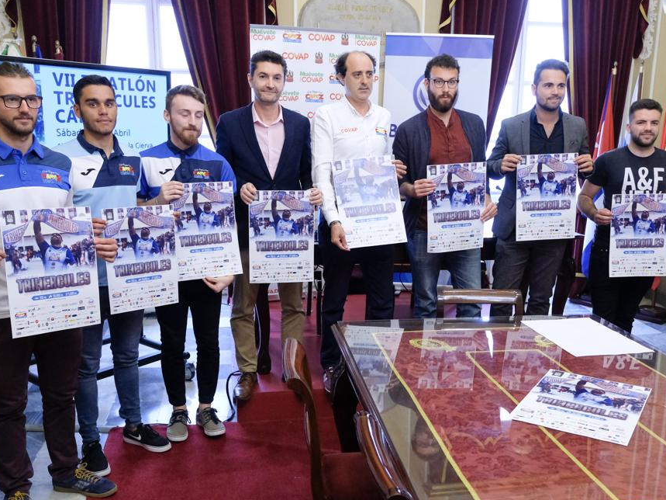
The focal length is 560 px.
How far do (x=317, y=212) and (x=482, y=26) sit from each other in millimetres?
3124

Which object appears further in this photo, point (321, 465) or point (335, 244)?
point (335, 244)

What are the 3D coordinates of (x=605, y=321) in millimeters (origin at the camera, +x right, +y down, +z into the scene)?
(1068, 281, 2136)

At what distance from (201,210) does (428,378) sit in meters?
1.24

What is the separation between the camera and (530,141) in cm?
291

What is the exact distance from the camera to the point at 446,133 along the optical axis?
9.41ft

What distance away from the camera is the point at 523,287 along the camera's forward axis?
10.6 feet

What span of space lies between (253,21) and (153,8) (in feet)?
3.06

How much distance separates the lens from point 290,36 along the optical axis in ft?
14.6

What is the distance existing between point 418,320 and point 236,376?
65.2 inches

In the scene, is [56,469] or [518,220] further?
[518,220]

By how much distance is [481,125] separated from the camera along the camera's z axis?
2.95 meters

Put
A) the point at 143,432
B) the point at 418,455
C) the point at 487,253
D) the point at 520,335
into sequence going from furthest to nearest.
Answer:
the point at 487,253 > the point at 143,432 > the point at 520,335 > the point at 418,455

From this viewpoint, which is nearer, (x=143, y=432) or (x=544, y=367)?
(x=544, y=367)

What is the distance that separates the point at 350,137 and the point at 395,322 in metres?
1.02

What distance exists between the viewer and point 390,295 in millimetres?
2876

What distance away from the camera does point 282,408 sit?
295 centimetres

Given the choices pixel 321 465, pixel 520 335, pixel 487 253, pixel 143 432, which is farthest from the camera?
pixel 487 253

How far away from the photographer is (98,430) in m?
2.66

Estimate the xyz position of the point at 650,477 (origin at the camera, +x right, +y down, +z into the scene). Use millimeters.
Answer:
(657, 470, 1127)

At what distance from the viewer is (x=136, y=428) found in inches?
104

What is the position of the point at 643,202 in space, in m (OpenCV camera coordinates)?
(1.52, -0.23, 2.65)

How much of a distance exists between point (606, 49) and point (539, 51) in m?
0.61
